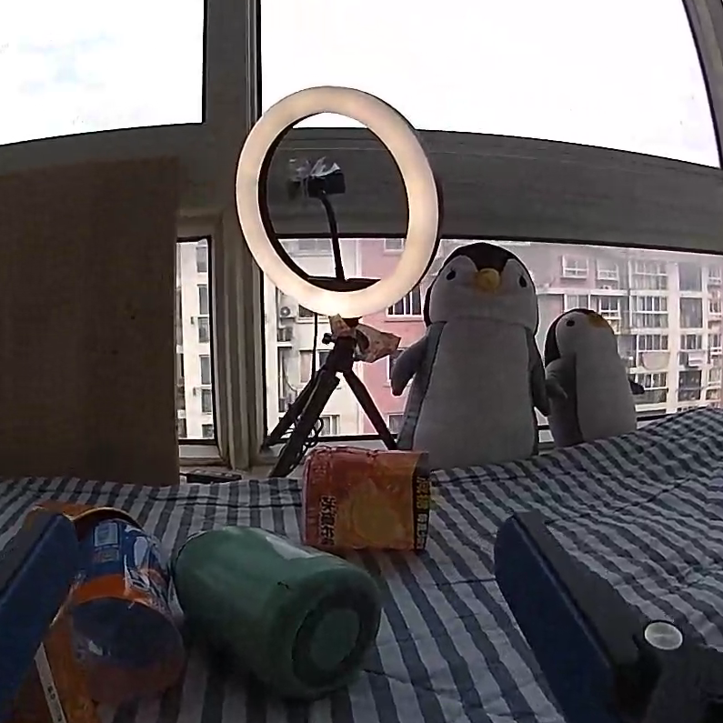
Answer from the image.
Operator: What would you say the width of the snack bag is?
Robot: about 96 millimetres
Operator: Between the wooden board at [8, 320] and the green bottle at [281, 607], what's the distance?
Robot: about 565 millimetres
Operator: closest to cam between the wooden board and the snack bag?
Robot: the snack bag
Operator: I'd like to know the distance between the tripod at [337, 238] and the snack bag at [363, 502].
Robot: about 319 millimetres
